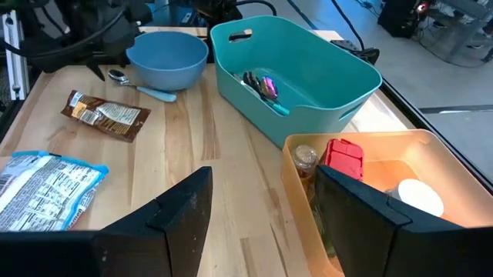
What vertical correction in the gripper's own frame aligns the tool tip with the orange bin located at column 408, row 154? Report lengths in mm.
down by 122

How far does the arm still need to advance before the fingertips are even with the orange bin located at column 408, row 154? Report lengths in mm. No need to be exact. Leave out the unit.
292

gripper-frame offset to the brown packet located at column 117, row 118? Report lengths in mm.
left by 224, then down by 63, then forward by 303

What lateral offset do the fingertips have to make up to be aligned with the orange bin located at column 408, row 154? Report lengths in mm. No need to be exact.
right by 268

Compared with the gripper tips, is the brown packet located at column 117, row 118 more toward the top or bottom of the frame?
top

